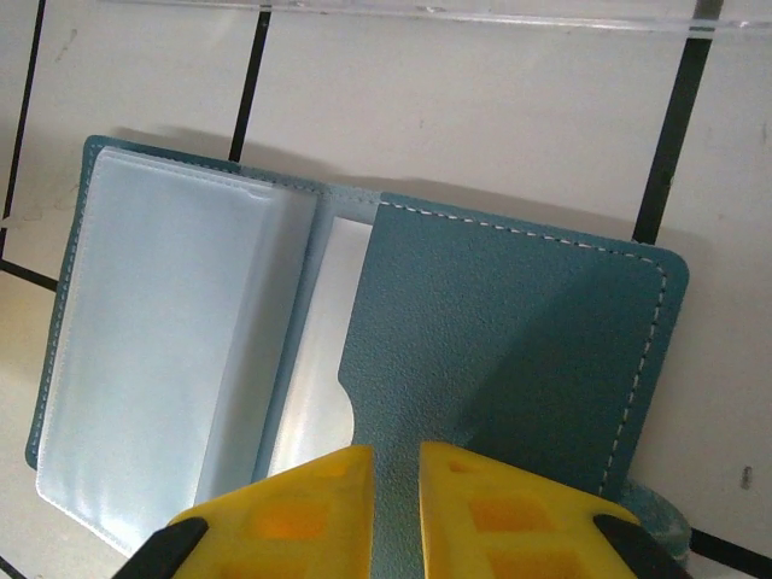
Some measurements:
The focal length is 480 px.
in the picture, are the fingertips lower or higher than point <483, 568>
Higher

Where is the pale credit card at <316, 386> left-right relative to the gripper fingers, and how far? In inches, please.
Left by 0.7 in

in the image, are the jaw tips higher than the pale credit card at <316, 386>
No

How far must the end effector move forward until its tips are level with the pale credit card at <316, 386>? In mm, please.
18 mm

